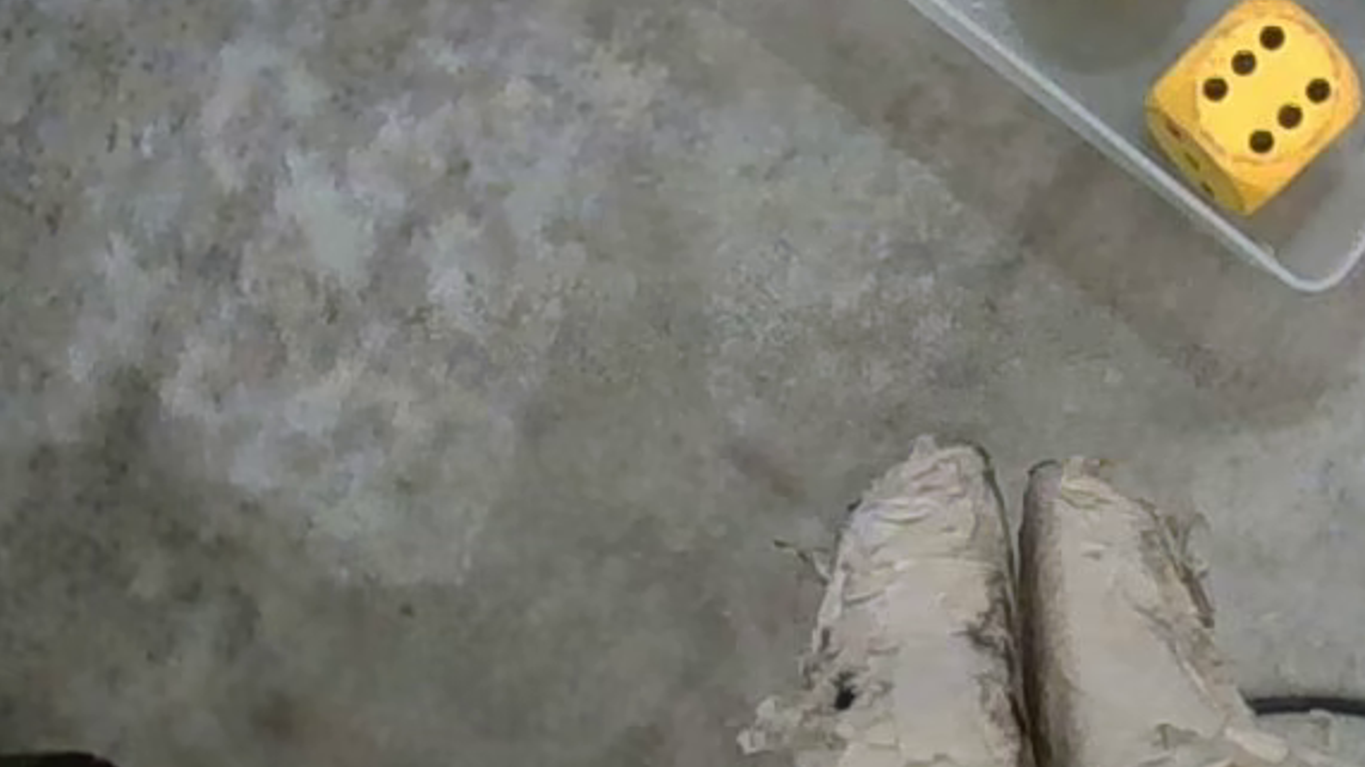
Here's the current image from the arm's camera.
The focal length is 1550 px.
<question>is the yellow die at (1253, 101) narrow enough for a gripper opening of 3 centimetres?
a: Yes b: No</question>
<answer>b</answer>
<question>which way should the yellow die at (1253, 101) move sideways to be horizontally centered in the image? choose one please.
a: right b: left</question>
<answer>b</answer>
